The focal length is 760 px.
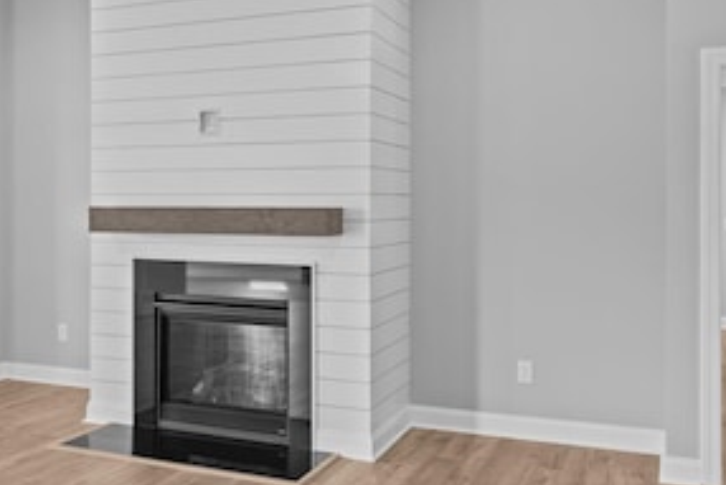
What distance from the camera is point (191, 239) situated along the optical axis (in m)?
4.34

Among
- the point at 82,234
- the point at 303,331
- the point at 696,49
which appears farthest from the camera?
the point at 82,234

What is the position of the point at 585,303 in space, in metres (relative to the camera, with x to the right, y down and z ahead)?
(1.21, 0.32, 4.12)

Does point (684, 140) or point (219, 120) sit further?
point (219, 120)

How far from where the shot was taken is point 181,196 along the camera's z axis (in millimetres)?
4338

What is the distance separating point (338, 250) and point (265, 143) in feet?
2.36

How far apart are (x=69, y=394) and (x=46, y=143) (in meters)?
1.83

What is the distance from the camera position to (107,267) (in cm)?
454

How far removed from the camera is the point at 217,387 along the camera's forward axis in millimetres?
4347

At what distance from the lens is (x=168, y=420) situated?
14.6ft

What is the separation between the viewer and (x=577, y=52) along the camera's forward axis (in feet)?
13.3

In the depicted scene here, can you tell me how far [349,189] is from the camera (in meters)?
3.94

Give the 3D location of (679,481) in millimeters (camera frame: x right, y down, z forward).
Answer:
(1478, 1106, 3576)

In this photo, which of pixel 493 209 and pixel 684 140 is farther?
pixel 493 209

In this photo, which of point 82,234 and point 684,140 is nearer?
point 684,140

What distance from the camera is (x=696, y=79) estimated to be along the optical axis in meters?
3.46

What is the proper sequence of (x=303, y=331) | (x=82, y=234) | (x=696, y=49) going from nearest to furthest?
(x=696, y=49), (x=303, y=331), (x=82, y=234)

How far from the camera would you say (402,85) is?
430cm

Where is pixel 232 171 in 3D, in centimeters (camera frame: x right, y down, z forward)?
(-73, -40, 421)

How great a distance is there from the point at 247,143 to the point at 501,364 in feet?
6.19

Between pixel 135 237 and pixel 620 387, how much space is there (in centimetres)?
286

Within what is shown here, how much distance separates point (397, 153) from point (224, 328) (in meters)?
1.40

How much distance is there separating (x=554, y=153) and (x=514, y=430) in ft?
5.12
